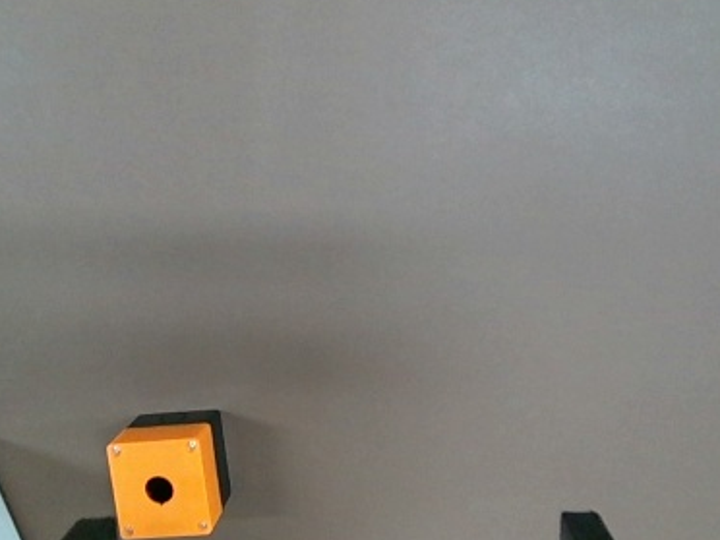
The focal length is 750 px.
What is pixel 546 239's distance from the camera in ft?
1.904

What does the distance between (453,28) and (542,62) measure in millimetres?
72

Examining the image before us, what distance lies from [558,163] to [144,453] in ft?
1.257

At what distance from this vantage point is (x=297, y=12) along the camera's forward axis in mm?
565

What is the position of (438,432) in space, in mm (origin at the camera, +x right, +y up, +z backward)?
(65, -133, -616)

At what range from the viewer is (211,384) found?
0.624m

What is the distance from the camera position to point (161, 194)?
1.966 feet

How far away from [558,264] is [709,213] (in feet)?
0.400

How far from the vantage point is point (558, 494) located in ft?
2.025

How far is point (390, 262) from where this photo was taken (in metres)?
0.594

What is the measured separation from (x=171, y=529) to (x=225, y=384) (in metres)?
0.117

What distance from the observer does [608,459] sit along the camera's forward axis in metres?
0.608

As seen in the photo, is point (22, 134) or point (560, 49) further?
point (22, 134)

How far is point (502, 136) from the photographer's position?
0.569 meters

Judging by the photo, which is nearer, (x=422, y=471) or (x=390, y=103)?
(x=390, y=103)

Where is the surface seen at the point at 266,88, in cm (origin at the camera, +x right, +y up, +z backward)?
(-7.2, 14.0, -57.7)

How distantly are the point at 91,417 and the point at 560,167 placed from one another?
43.4 centimetres

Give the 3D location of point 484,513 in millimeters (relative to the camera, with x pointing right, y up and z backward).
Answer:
(105, -204, -626)

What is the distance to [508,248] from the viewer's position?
0.584 metres

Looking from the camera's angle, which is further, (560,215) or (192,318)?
(192,318)

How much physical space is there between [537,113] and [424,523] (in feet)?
1.144
